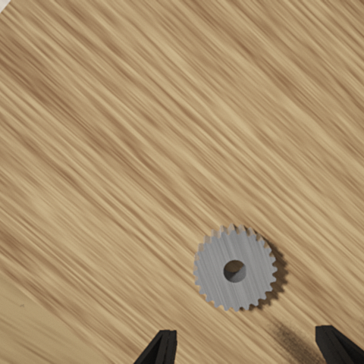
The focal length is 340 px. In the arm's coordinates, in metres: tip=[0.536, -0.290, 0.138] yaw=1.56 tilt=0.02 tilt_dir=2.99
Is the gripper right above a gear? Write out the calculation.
Gear: pixel (240, 281)
Going straight down, the gripper lands at: (230, 256)
Error right in the picture ≈ 0.004 m
Error up in the picture ≈ -0.009 m
Picture right, in the arm's axes = (cos(yaw), sin(yaw)) = (cos(1.56), sin(1.56)) = (0.011, 1.000)
Picture up, in the arm's axes = (-sin(yaw), cos(yaw)) = (-1.000, 0.011)
Move = error right · picture right + error up · picture up = 0.004 · (0.011, 1.000) + (-0.009) · (-1.000, 0.011) = (0.009, 0.004) m
Target = tip + move = (0.536, -0.290) + (0.009, 0.004) = (0.545, -0.286) m
Length of the move = √(0.009² + 0.004²) = 0.010 m
Lined up (within 0.02 m)? 0.010 < 0.02, so yes
